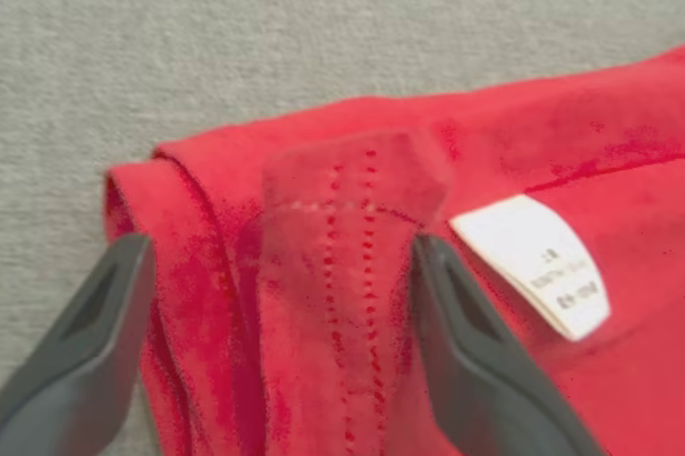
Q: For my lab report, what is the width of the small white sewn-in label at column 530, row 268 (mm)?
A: It's about 31 millimetres across.
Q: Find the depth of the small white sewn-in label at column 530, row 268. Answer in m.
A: Approximately 0.126 metres.
